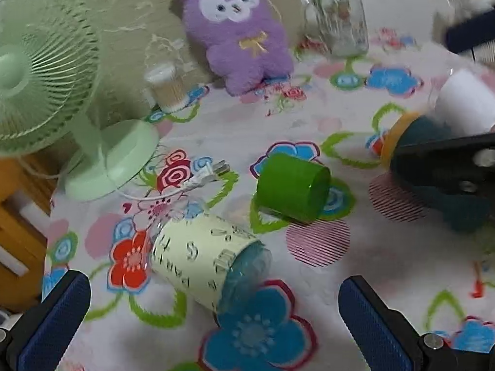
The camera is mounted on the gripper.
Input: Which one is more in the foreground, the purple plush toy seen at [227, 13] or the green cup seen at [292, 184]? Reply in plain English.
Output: From the camera's viewpoint, the closer of the purple plush toy seen at [227, 13] and the green cup seen at [292, 184] is the green cup.
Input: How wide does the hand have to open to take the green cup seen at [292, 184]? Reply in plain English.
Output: To grasp the green cup seen at [292, 184], the gripper must open about 2.4 inches.
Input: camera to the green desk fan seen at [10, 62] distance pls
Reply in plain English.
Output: The depth of the green desk fan seen at [10, 62] is 8.7 inches.
